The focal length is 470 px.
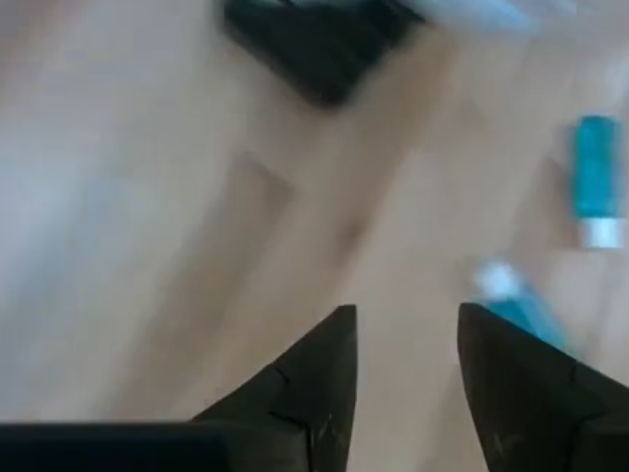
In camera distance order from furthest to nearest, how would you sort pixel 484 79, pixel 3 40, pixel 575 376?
pixel 484 79 → pixel 3 40 → pixel 575 376

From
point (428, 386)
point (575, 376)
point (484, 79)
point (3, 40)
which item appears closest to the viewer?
point (575, 376)

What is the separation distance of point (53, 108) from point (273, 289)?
0.13 meters

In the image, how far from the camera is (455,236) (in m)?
0.28

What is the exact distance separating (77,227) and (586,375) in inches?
8.36

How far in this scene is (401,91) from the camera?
275mm

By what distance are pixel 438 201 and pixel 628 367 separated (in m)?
0.19

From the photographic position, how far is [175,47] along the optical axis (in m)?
0.24

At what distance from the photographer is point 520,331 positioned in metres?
0.09

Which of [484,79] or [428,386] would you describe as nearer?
[428,386]

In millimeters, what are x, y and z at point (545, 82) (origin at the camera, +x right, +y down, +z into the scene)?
(161, -107, 311)

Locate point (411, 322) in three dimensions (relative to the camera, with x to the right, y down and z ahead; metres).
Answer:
(0.056, 0.049, 0.265)

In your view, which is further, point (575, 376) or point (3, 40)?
point (3, 40)

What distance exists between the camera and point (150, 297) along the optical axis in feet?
0.74

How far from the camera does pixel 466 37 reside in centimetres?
29.3

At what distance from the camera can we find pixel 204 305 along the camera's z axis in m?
0.23

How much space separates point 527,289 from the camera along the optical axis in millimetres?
291

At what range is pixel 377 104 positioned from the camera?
270 mm

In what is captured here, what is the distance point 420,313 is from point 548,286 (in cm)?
9.9

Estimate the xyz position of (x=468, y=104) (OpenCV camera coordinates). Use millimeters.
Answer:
(98, -84, 289)

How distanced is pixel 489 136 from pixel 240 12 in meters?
0.17

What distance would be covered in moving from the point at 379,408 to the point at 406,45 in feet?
0.69

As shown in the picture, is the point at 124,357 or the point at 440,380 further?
the point at 440,380
